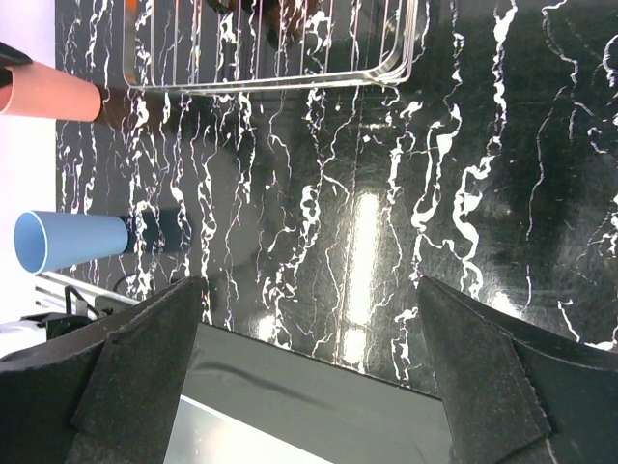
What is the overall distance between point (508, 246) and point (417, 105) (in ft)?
0.523

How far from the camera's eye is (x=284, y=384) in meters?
0.473

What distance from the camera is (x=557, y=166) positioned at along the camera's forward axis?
0.320 metres

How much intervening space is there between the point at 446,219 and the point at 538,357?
0.311m

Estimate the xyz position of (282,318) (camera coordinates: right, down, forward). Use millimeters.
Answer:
(-38, 102, 469)

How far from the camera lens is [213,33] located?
48.7 cm

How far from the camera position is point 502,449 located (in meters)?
0.083

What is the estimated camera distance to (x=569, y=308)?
0.324 m

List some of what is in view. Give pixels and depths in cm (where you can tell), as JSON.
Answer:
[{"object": "blue cup", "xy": [68, 240], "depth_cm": 50.9}, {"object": "rack", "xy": [280, 82]}, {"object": "pink tumbler", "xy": [53, 95], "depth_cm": 53.6}]

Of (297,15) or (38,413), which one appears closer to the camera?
(38,413)

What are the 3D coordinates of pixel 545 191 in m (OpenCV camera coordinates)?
(0.202, -0.039, 0.326)

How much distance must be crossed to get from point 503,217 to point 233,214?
0.317 m

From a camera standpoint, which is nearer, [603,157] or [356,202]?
[603,157]

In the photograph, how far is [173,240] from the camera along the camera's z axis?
55.1cm

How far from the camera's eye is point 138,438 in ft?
0.315

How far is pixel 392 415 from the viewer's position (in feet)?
1.334

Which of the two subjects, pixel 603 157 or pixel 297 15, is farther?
pixel 297 15

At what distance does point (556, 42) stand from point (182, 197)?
0.461 m
